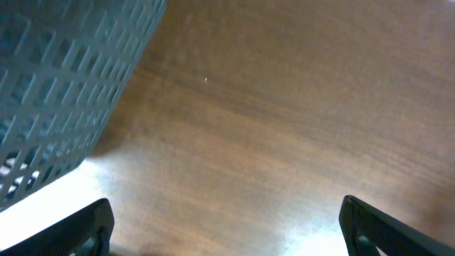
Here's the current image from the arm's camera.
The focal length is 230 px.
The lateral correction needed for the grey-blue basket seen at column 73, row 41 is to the left.
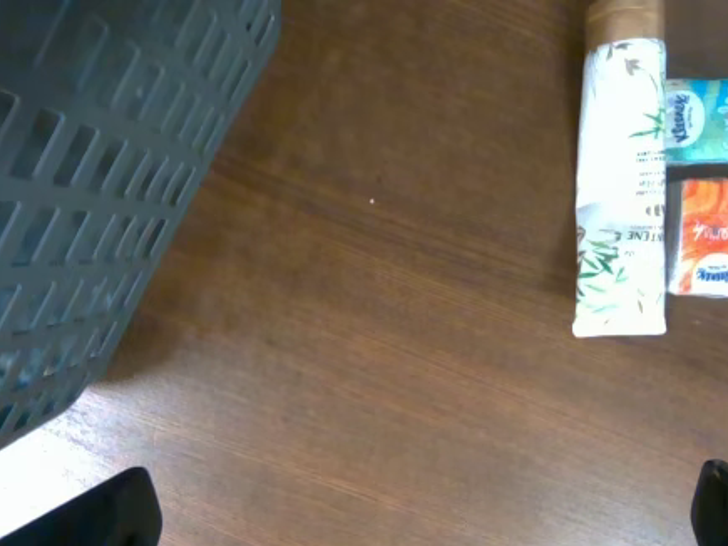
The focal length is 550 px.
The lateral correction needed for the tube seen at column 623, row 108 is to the right.
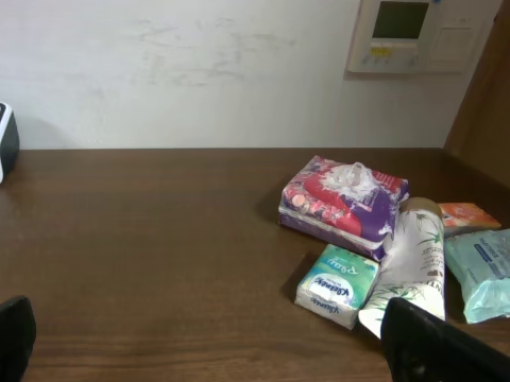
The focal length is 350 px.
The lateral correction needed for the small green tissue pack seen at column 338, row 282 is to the right.
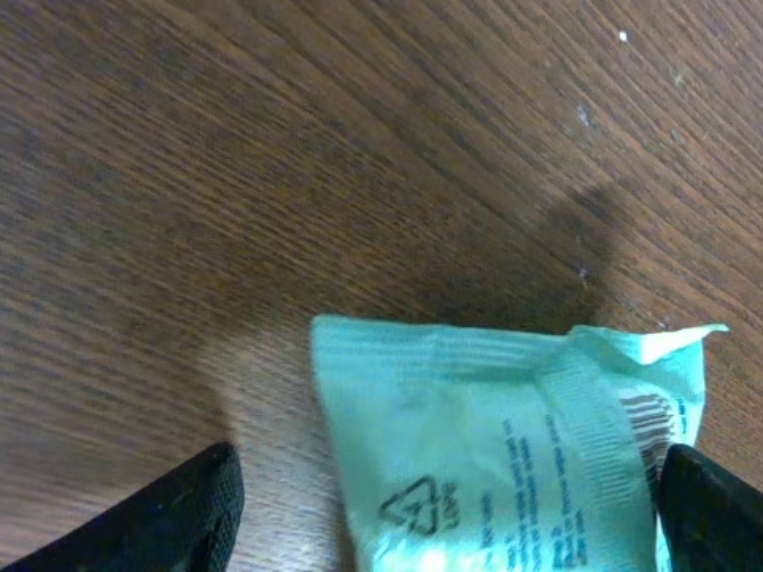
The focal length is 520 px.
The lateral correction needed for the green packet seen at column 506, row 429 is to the right.
